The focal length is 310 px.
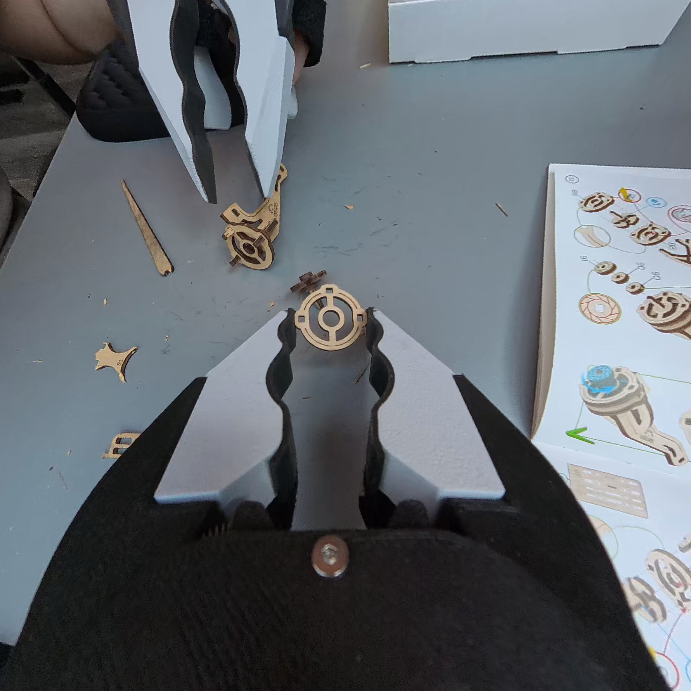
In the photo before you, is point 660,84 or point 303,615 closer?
point 303,615

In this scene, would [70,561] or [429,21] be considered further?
[429,21]

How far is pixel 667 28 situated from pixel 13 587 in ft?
1.511

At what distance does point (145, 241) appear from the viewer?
20.7 centimetres

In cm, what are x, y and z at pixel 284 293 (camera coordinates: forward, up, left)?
(17.8, 3.1, 3.5)

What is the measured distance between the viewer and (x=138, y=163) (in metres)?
0.235

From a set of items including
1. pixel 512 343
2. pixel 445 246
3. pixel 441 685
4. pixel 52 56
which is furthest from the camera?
pixel 52 56

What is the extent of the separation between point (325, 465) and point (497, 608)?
105mm

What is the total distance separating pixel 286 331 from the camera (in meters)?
0.120

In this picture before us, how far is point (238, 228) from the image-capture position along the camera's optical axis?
6.57 inches

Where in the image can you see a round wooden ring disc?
[329,318]

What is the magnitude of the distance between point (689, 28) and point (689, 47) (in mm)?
19

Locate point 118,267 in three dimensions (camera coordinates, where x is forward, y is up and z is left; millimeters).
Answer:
(203, 53, 152)

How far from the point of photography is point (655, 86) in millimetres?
184

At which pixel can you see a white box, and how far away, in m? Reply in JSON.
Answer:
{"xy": [527, 18], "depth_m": 0.190}

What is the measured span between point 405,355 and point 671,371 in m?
0.104

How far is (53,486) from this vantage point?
16.0cm

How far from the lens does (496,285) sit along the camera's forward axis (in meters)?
0.160

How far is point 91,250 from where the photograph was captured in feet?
0.696
